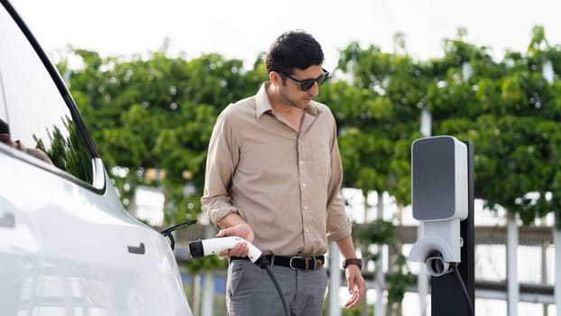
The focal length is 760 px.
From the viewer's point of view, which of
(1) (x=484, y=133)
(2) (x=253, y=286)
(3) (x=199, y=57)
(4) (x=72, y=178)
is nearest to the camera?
(4) (x=72, y=178)

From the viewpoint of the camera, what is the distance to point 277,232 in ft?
7.88

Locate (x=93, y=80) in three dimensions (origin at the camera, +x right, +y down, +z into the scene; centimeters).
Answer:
(-187, -77, 761)

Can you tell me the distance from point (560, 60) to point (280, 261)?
15.4 ft

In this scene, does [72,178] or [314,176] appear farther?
[314,176]

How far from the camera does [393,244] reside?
21.4 ft

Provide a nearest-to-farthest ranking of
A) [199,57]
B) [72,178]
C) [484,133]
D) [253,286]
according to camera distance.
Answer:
[72,178] < [253,286] < [484,133] < [199,57]

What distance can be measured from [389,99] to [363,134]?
37 centimetres

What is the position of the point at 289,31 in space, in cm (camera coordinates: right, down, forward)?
(3, -42, 249)

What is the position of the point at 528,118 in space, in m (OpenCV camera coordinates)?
(2.03, -0.32, 6.25)

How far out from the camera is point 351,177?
21.4ft

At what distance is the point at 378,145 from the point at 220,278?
6.62 feet

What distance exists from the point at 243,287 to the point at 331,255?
14.2 feet

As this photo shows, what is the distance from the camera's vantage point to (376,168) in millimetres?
6539

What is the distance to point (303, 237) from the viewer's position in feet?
7.97

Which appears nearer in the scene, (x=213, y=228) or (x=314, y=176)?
(x=314, y=176)

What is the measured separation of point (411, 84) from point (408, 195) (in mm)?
1026

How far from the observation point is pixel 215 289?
7160 mm

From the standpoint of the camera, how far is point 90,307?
1167 millimetres

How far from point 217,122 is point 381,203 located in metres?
4.21

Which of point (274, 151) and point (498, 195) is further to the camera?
point (498, 195)

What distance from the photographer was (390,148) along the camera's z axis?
6.53m

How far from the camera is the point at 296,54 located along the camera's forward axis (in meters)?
2.43
